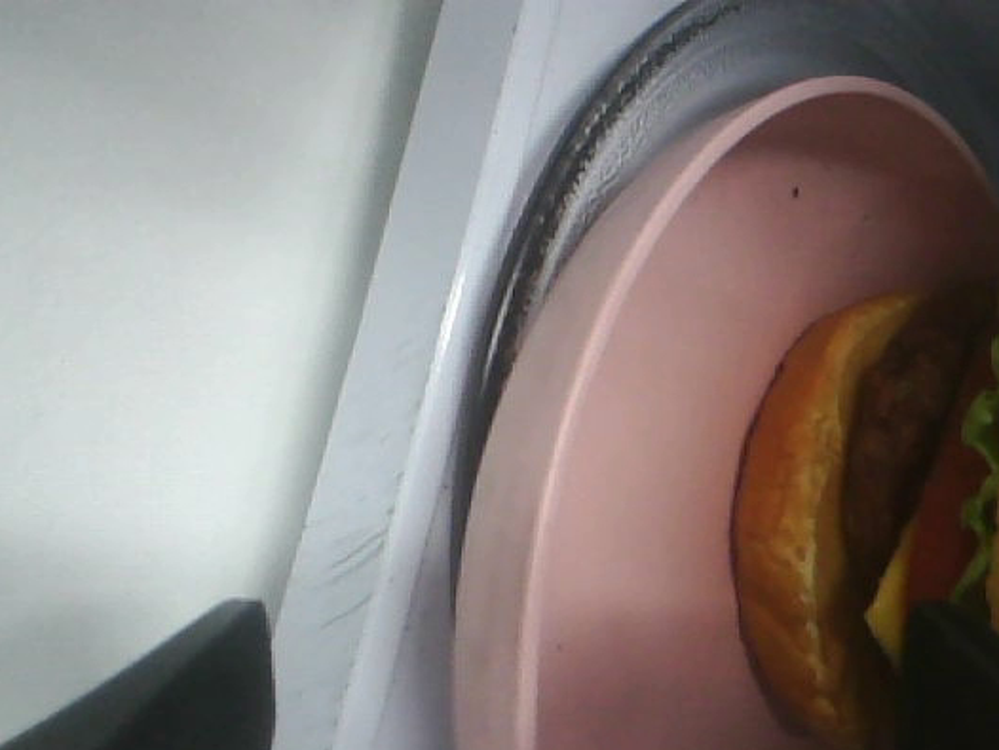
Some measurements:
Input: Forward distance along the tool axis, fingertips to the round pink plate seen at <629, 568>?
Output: 73 mm.
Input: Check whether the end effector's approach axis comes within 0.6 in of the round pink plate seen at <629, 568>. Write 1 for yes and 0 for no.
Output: 0
